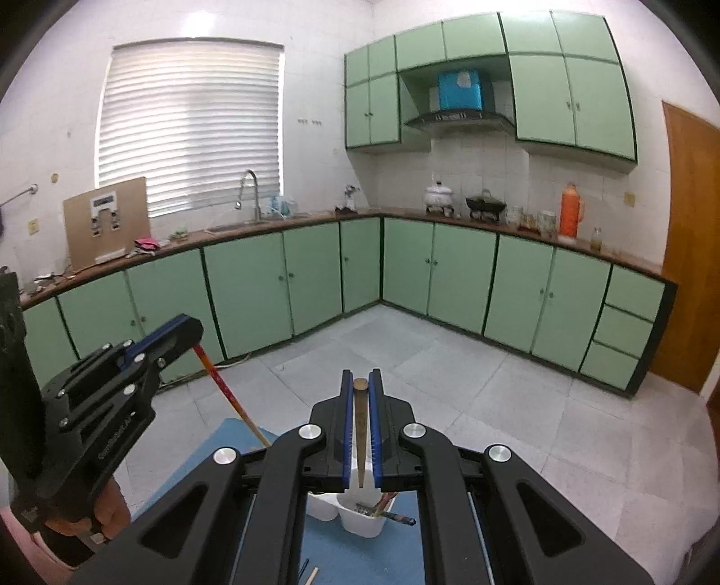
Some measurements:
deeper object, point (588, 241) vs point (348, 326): point (348, 326)
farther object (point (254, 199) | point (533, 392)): point (254, 199)
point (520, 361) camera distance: 1.53m
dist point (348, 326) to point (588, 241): 1.80m
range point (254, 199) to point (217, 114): 0.73m
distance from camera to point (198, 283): 1.26m
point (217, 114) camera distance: 1.38m
